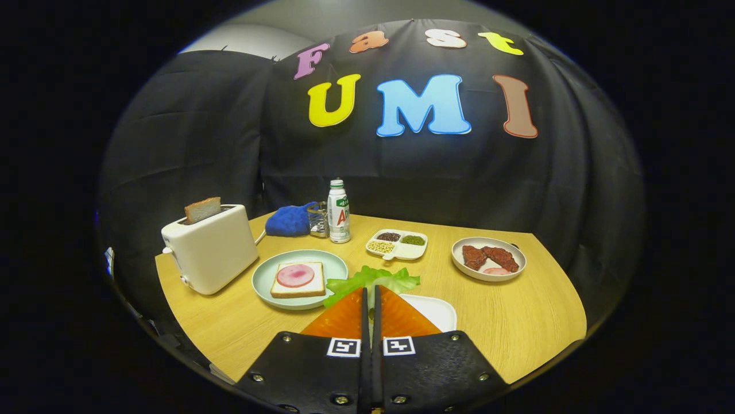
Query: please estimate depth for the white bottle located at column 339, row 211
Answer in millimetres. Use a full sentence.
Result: Looking through the camera, the white bottle located at column 339, row 211 is about 528 mm away.
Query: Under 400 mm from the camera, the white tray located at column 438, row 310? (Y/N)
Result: Y
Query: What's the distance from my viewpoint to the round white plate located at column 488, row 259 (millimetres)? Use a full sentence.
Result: From the viewpoint of this photo, the round white plate located at column 488, row 259 is 397 mm away.
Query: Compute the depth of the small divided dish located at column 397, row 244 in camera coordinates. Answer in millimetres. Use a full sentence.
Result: The small divided dish located at column 397, row 244 has a depth from the camera of 518 mm.
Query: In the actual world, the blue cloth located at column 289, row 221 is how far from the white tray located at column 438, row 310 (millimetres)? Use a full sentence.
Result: The distance separating the blue cloth located at column 289, row 221 and the white tray located at column 438, row 310 is roughly 546 mm.
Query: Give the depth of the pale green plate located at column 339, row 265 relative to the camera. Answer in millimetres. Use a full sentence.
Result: The z-distance from the camera to the pale green plate located at column 339, row 265 is 400 mm.
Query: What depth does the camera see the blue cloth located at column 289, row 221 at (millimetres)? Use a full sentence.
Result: The image puts the blue cloth located at column 289, row 221 at a depth of 604 mm.
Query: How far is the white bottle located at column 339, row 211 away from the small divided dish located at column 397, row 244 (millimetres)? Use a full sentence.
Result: In the real scene, the white bottle located at column 339, row 211 and the small divided dish located at column 397, row 244 are separated by 195 mm, point to point.
